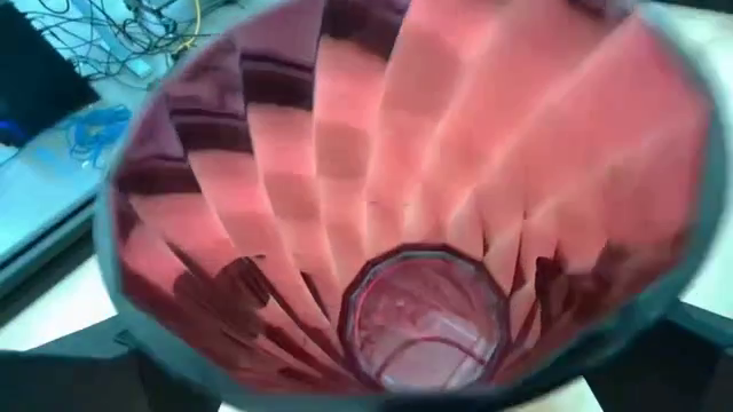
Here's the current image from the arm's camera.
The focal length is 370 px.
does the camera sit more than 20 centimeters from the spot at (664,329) no
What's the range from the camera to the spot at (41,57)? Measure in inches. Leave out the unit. 68.3
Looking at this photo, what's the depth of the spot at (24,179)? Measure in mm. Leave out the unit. 1688
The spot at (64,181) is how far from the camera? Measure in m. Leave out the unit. 1.621
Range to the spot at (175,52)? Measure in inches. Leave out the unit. 81.5
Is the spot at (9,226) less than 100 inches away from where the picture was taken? yes
